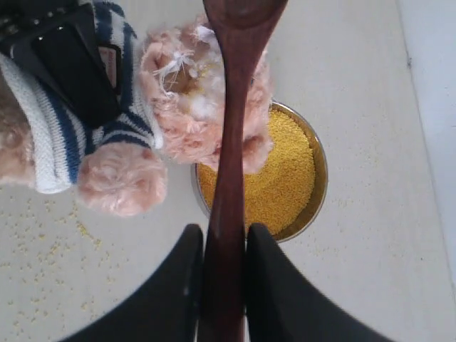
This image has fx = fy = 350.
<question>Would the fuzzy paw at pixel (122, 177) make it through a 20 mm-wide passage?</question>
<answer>no</answer>
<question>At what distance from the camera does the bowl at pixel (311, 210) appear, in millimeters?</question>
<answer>351 mm</answer>
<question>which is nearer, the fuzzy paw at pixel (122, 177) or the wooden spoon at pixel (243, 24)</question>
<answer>the wooden spoon</answer>
